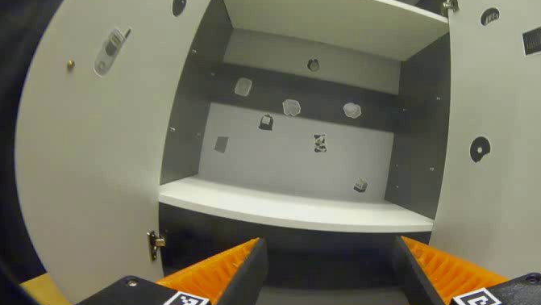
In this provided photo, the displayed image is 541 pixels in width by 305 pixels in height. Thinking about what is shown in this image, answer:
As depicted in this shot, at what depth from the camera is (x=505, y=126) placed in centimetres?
23.1

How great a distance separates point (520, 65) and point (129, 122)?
49.5 cm

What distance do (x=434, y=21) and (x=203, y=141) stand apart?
2.045ft

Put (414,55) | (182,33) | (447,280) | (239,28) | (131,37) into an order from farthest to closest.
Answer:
1. (239,28)
2. (414,55)
3. (182,33)
4. (131,37)
5. (447,280)

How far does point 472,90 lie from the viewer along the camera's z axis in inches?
11.96

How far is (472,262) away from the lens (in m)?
0.25

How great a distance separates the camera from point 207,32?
0.45 metres

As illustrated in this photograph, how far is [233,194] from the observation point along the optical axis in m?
0.51

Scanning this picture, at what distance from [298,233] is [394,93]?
502mm

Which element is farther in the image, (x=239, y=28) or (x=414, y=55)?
(x=239, y=28)

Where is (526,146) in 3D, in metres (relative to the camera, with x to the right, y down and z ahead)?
(0.296, 0.006, 0.193)

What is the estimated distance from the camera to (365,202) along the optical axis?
58.9cm

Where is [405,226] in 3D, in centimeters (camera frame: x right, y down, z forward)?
(21.2, 14.6, 36.7)

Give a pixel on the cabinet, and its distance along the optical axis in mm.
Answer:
[301, 210], 462 mm

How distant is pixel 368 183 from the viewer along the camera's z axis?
65.4 centimetres

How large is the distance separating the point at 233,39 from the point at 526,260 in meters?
0.78

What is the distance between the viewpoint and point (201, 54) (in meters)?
0.47

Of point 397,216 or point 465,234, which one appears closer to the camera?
point 465,234
